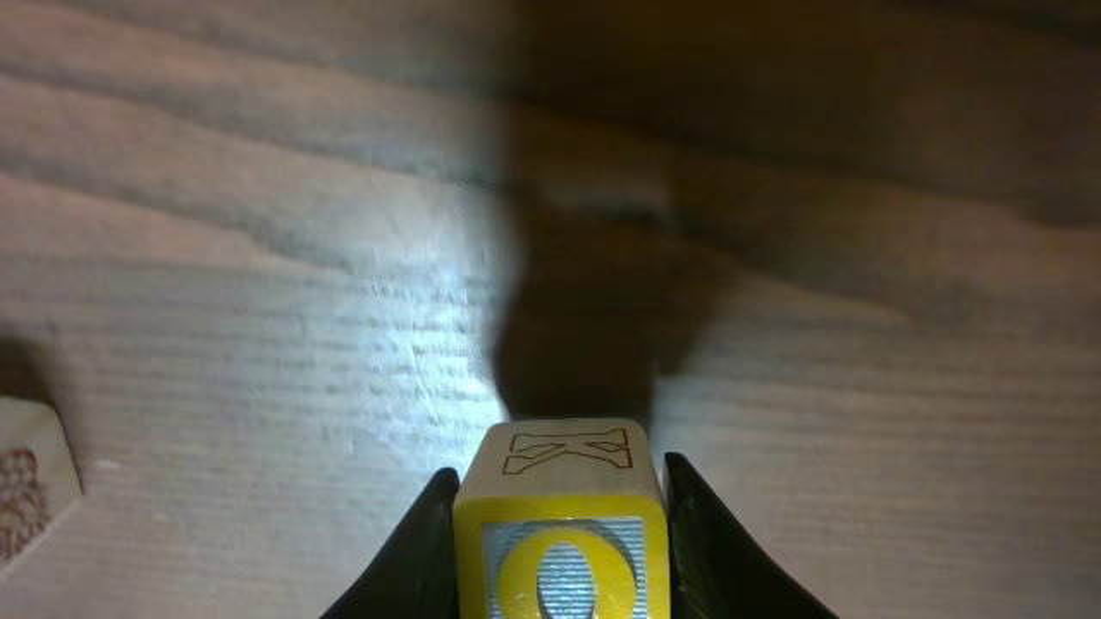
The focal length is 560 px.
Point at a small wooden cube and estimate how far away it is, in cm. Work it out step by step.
Position in the image: (559, 513)
Opposite edges: (455, 519), (664, 519)
Size in pixels = 664 - 455 = 209 px
True size ≈ 3.0 cm
Distance = focal length * true size / size in pixels = 560 * 3.0 / 209 = 8.0 cm
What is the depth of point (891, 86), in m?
0.084
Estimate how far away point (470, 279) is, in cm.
10.2
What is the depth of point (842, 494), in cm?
12.0
